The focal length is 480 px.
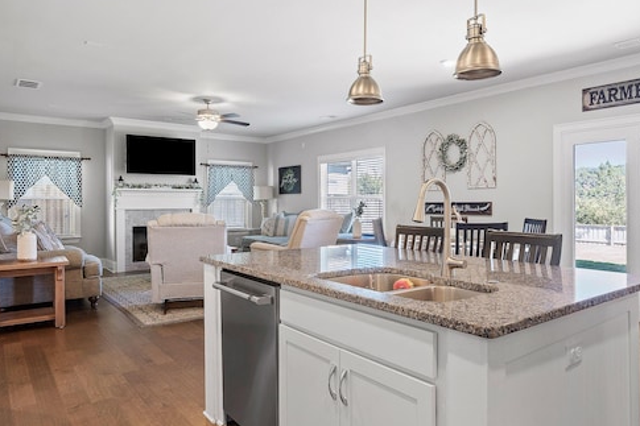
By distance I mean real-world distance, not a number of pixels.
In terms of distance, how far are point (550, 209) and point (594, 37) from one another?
190 centimetres

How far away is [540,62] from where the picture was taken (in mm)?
4645

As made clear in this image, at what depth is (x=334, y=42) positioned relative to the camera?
421cm

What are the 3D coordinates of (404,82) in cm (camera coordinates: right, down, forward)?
(99, -152, 552)

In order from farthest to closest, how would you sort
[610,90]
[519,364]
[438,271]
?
[610,90] > [438,271] > [519,364]

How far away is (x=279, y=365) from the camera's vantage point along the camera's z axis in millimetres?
2048

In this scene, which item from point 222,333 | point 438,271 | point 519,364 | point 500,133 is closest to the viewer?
point 519,364

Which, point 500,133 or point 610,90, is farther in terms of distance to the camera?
point 500,133

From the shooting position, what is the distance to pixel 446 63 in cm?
477

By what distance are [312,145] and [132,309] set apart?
4717 mm

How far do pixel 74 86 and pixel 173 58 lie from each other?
190cm

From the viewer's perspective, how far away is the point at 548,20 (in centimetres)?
358

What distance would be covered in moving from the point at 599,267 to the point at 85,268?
5.41 meters

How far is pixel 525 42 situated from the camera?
161 inches

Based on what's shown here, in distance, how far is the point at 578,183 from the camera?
4.87m

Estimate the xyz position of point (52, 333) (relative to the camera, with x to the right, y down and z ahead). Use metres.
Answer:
(-2.40, 1.08, 4.51)

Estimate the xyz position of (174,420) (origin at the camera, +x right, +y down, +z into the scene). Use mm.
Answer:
(-779, 1119, 2675)

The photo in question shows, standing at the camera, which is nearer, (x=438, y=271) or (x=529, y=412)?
(x=529, y=412)

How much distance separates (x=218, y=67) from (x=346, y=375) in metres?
4.15

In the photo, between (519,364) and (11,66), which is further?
(11,66)

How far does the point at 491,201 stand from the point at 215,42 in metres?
3.61

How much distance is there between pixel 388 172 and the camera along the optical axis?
23.7ft

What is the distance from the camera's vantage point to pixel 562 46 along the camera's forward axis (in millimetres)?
4161
